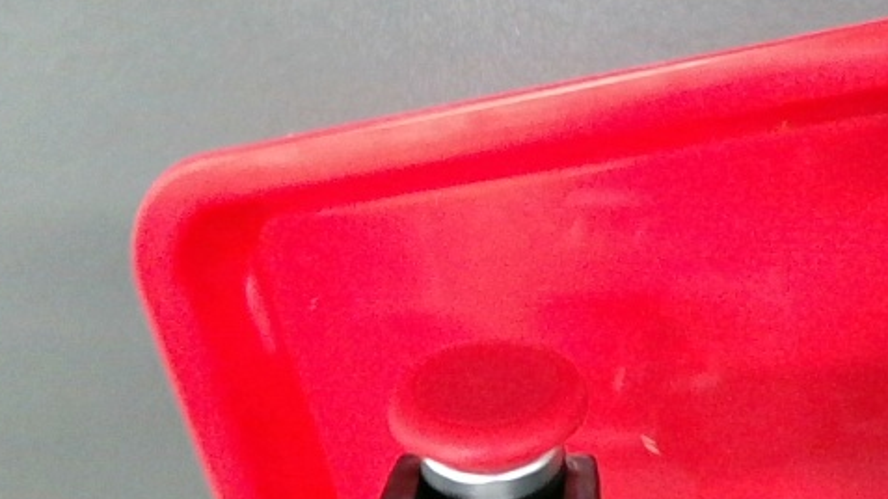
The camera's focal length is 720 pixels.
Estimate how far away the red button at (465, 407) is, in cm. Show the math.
Actual size ≈ 3.8 cm
Edge pixels: (390, 407), (583, 407)
Apparent size = 583 - 390 = 193 px
Depth = focal length × actual size / apparent size = 720 × 3.8 / 193 = 14.2 cm
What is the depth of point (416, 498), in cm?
14.1
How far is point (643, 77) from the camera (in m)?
0.172
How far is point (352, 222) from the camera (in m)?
0.226
